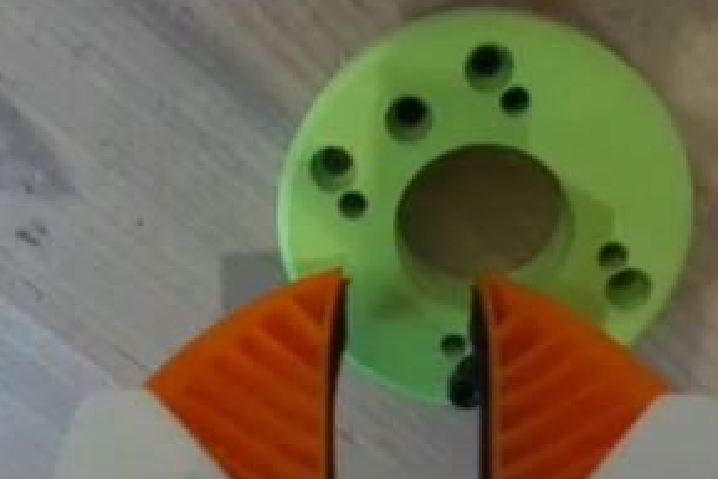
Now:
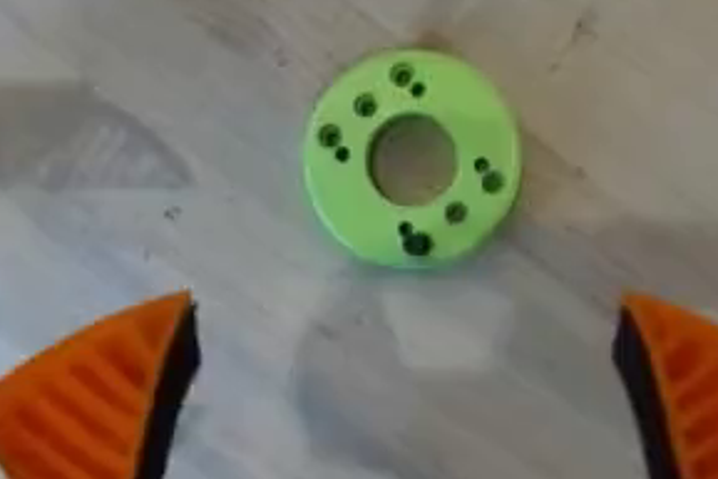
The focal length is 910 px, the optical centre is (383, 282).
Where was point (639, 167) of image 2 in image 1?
out of view
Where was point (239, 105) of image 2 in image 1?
[160, 56]
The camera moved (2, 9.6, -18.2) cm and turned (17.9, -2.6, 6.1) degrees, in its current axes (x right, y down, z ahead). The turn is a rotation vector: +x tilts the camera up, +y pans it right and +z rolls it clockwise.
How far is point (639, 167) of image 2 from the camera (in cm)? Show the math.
Same point in image 1: out of view, so can't triangulate
Estimated depth ≈ 38.5 cm
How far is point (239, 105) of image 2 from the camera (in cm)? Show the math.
Same point in image 1: (160, 56)
Lens distortion: small
Corrected for the turn = (160, 56) rotated by (-17.9, 2.6, -6.1) degrees = (201, 367)
Disparity in y = 367 − 105 = 262 px
Pixels from centre = 367 − 282 = 85 px
Depth = (focal length × move down − pixels from centre × move ahead) ÷ disparity = (910 × 9.6 − 85 × (-18.2)) ÷ 262 = (8736 − (-1547)) ÷ 262 = 10283 ÷ 262 = 39.2 cm
